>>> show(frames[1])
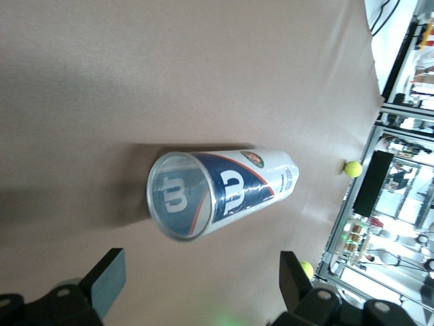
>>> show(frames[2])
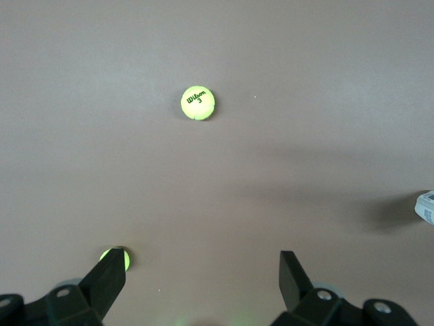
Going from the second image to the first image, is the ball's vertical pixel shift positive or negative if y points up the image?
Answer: negative
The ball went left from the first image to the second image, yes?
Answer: yes
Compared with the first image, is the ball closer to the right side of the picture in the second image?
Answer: no
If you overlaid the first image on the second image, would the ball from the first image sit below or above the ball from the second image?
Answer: below
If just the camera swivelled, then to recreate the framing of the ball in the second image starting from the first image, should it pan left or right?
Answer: right
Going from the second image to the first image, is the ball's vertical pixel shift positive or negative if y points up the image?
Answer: negative
